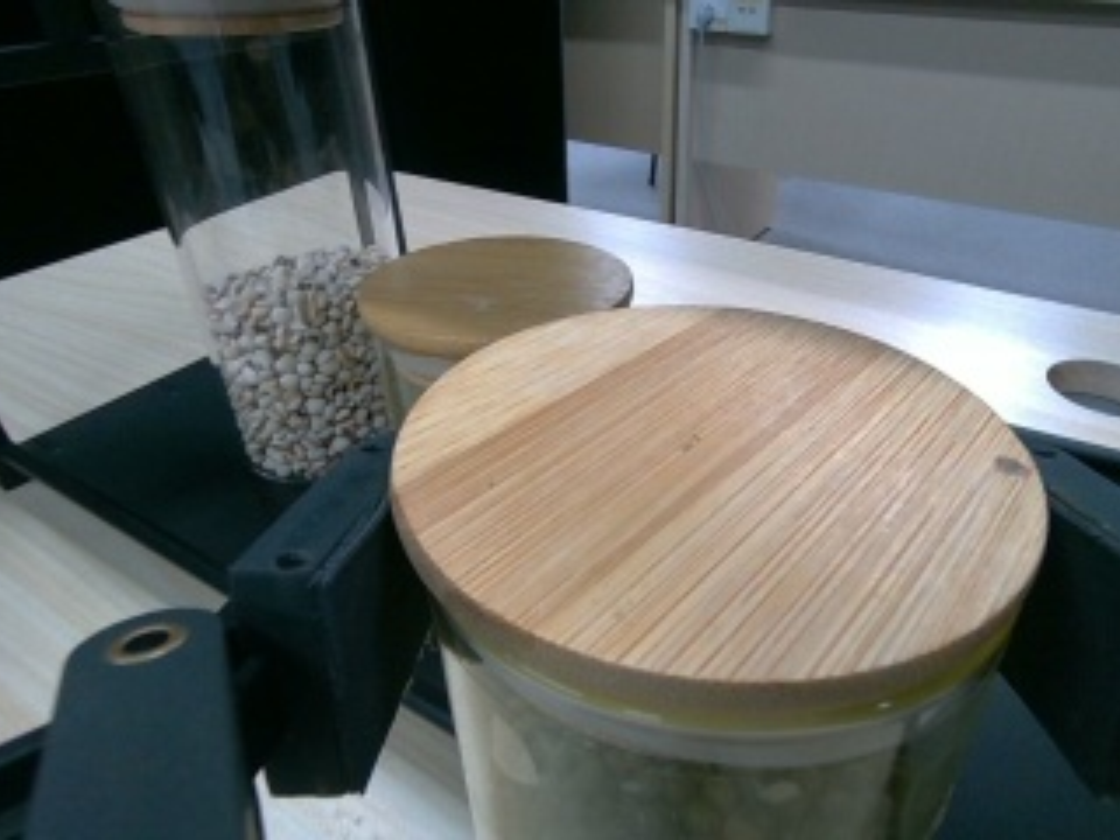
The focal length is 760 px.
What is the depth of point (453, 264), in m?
0.23
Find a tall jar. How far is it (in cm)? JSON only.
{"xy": [239, 71], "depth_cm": 21.0}
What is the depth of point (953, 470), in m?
0.08
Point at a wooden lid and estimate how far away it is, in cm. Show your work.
Pixel: (719, 505)
Edge pixels: (397, 514), (1044, 514)
Span in the image = 1044 - 397 = 647 px
Physical span ≈ 6.3 cm
Depth = focal length × physical span / span in the image = 760 × 6.3 / 647 = 7.4 cm
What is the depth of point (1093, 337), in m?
0.40
